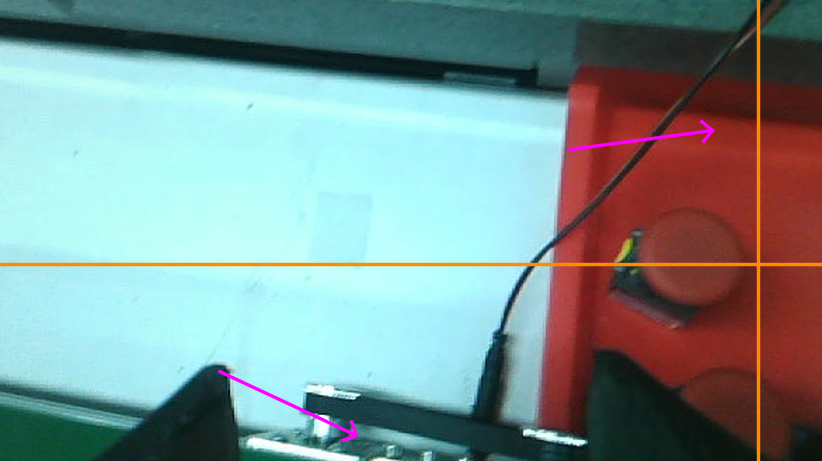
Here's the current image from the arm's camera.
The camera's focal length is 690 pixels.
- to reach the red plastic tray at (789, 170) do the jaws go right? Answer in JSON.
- {"answer": true}
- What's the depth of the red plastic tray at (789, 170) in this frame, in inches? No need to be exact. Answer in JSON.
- {"answer_in": 13}
